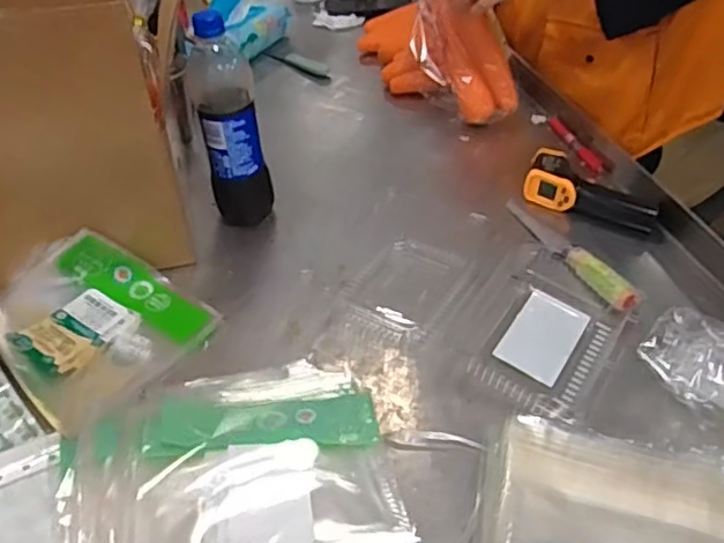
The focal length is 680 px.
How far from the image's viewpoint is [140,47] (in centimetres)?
76.8

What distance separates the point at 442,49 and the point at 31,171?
53.6 centimetres

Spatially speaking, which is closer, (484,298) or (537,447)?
(537,447)

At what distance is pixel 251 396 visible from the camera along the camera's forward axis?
0.585 metres

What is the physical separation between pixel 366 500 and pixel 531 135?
61.7 cm

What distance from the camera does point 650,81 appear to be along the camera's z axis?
3.036 ft

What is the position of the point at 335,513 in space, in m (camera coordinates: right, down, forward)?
(-0.019, 0.176, 0.491)

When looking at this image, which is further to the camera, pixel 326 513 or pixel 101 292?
pixel 101 292

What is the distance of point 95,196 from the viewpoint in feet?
2.497

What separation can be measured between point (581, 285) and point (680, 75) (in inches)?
17.80

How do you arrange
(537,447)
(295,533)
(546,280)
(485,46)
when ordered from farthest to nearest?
(485,46) > (546,280) > (537,447) > (295,533)

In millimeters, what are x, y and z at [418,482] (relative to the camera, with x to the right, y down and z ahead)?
(45, 167, 536)

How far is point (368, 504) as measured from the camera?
49.7 cm

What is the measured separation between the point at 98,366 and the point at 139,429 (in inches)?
4.50

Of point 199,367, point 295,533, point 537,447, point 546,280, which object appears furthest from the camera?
point 546,280

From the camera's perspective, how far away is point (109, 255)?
0.705 meters

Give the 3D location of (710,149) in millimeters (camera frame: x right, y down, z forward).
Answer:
(735, -257, 1430)

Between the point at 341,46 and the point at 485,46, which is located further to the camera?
the point at 341,46

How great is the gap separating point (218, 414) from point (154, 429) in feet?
0.169

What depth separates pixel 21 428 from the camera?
57.5cm

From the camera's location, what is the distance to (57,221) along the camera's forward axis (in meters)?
0.760

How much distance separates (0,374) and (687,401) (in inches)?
23.45

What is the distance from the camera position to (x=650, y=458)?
53.6 centimetres
